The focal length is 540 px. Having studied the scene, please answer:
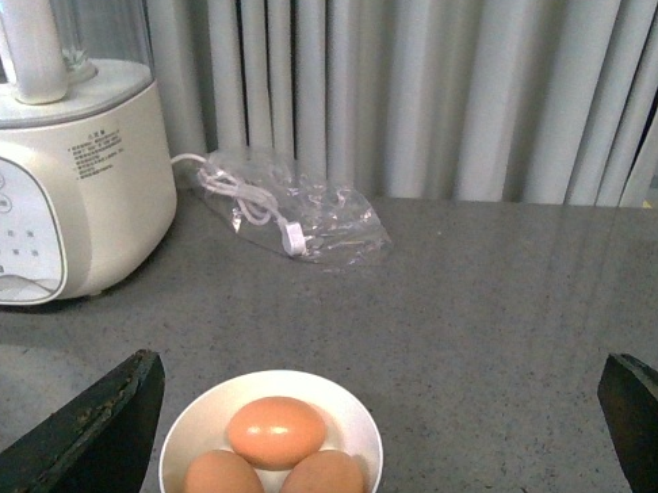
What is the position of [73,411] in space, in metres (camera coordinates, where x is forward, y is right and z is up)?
(0.081, -0.039, -0.025)

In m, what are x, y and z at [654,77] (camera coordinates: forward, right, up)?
(0.573, 0.349, 0.181)

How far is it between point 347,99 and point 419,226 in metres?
0.163

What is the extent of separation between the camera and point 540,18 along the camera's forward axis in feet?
1.854

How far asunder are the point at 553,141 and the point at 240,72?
369 mm

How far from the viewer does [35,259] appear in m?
0.407

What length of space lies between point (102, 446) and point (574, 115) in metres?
0.635

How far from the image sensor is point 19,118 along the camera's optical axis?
36.7cm

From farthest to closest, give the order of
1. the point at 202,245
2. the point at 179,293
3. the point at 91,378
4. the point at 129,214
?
the point at 202,245, the point at 179,293, the point at 129,214, the point at 91,378

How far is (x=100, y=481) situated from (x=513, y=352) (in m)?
0.393

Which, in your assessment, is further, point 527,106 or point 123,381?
point 527,106

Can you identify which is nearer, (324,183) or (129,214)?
(129,214)

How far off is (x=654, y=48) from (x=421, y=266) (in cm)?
33.4

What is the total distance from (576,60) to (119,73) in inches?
18.21

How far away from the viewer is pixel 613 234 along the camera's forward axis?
59.5 cm

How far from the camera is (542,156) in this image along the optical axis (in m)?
0.652

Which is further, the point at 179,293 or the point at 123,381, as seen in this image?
the point at 179,293

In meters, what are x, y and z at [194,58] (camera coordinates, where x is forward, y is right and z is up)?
(0.593, -0.149, 0.207)

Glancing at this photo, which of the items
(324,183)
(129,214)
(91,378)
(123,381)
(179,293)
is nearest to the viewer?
(123,381)

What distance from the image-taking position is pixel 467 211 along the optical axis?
644 millimetres

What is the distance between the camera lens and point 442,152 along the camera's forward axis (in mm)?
668

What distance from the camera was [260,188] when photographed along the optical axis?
0.592m

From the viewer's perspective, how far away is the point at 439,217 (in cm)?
62.9
